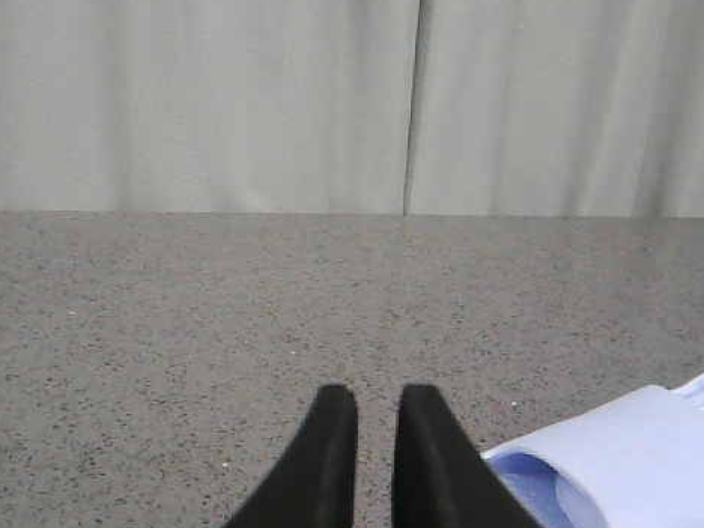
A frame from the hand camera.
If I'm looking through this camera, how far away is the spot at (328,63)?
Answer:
About 63.1 cm.
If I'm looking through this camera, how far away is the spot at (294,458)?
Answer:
About 9.0 cm.
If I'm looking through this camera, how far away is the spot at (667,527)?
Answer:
About 25.0 cm.
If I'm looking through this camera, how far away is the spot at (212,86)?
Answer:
About 62.1 cm.
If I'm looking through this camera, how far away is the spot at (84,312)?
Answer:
About 45.4 cm.
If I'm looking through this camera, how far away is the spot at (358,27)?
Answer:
About 63.2 cm.
